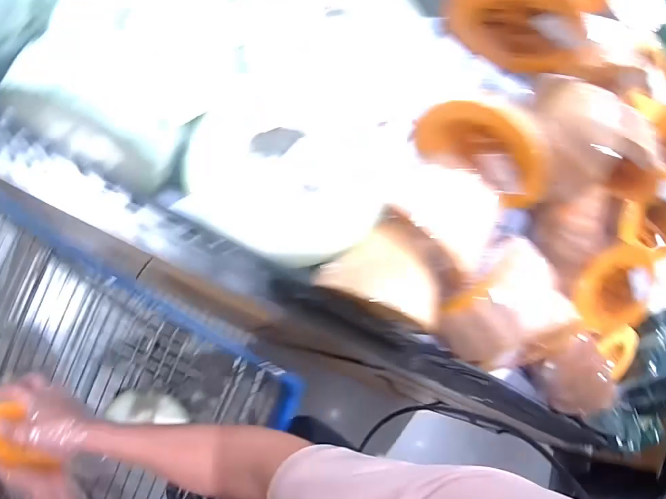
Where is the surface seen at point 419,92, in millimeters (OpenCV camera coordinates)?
(101, -174, 434)

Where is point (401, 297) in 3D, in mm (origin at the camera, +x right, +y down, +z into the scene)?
(64, 44, 379)

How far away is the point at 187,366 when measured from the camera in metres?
0.709

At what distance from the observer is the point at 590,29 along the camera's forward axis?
0.374 metres

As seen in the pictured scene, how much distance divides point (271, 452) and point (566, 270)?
0.448 m

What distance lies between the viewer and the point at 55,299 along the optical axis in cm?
61.9

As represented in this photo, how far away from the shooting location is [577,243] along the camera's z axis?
49.8cm

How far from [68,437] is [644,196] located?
0.863 meters

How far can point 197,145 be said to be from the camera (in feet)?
1.103

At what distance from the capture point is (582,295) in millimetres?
537

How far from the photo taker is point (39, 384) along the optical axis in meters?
0.422

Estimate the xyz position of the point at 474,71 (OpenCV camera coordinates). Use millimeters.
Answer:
(183, -221, 466)

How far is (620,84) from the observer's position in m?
0.441

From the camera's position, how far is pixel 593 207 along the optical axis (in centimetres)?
46.7
